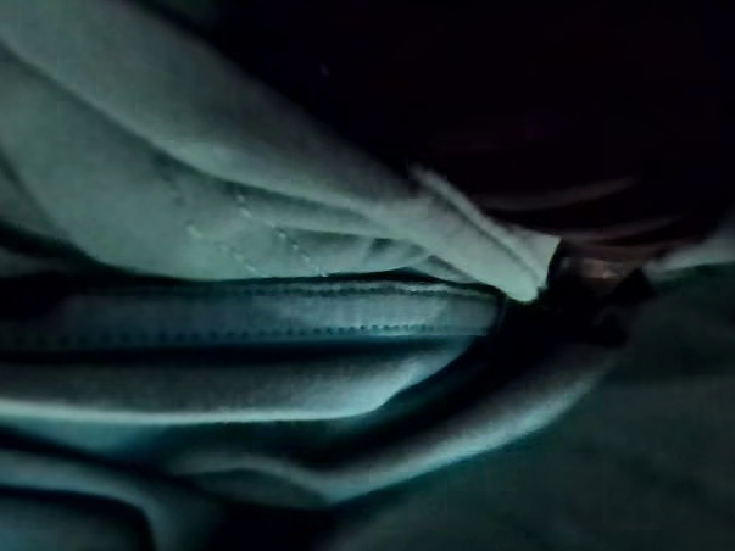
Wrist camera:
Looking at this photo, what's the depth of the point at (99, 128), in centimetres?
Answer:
Roughly 5.1 centimetres.
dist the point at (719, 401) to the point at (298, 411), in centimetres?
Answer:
Roughly 9.3 centimetres.
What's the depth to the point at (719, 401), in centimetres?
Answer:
Roughly 8.0 centimetres.
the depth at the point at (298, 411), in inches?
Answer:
Roughly 2.6 inches.
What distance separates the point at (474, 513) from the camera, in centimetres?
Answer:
Roughly 8.5 centimetres.
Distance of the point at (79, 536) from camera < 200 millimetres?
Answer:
Yes.
